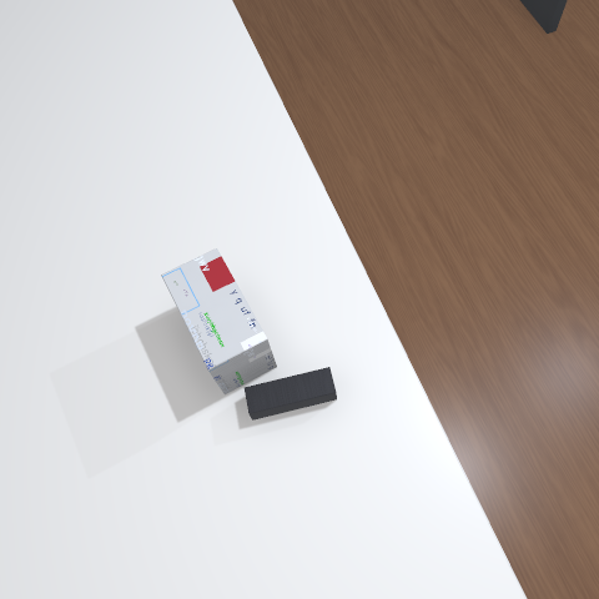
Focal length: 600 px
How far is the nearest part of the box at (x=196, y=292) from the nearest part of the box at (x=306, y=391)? 1.1 cm
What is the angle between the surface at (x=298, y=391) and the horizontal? 0 degrees
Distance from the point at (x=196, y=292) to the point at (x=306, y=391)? 13.6 cm
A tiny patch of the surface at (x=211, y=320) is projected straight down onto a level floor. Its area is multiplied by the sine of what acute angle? 90 degrees
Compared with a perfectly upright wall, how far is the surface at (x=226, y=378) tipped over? 0 degrees
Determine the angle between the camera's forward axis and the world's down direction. 26 degrees
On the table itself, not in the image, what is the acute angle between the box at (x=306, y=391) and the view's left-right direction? 12 degrees
